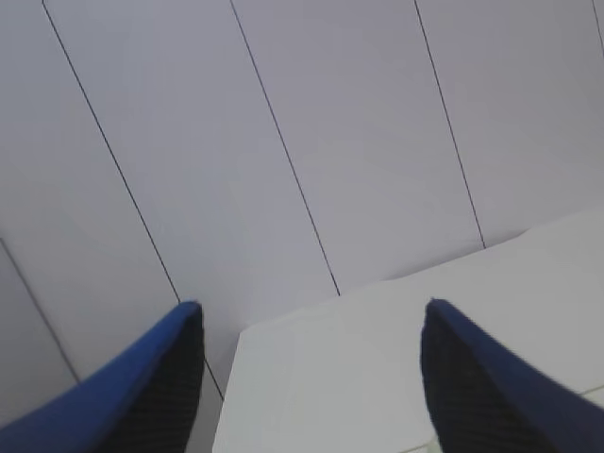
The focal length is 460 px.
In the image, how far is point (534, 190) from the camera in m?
1.185

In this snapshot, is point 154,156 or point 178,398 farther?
point 154,156

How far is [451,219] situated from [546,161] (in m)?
0.269

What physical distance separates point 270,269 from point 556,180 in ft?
2.496

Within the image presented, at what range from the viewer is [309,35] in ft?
3.525

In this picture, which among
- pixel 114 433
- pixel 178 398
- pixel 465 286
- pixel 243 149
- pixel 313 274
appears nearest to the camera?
pixel 114 433

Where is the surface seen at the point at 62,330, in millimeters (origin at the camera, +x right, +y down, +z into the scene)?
(-638, 316, 1245)

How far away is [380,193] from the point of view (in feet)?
3.846

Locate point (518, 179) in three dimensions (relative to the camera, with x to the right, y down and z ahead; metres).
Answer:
(0.542, -0.081, 1.176)

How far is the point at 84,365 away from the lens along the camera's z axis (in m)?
1.271

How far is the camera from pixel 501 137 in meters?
1.145

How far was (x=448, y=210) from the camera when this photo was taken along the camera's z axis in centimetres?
119.1

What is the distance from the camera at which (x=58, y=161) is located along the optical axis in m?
1.135

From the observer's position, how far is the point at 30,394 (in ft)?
3.656

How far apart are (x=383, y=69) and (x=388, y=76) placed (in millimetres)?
21

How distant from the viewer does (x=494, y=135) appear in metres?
1.143

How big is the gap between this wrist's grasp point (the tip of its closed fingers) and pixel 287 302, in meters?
1.143

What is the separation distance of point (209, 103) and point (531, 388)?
109.9 centimetres

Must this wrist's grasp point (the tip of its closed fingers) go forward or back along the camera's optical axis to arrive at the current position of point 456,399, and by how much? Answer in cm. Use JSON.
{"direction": "back", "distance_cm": 2.5}

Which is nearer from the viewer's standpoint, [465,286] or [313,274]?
[465,286]

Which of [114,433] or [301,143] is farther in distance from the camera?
[301,143]

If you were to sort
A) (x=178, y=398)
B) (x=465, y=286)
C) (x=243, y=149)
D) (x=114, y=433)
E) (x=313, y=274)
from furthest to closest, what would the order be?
(x=313, y=274), (x=243, y=149), (x=465, y=286), (x=178, y=398), (x=114, y=433)

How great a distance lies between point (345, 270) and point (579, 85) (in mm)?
723

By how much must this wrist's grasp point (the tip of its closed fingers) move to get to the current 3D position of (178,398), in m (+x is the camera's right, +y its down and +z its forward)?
(-0.029, 0.008, -0.020)

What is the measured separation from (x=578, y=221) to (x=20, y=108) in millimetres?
1380

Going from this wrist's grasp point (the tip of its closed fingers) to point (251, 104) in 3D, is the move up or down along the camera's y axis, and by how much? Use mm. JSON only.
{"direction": "up", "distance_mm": 289}

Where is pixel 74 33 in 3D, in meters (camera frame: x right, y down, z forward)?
(-0.521, -0.406, 1.066)
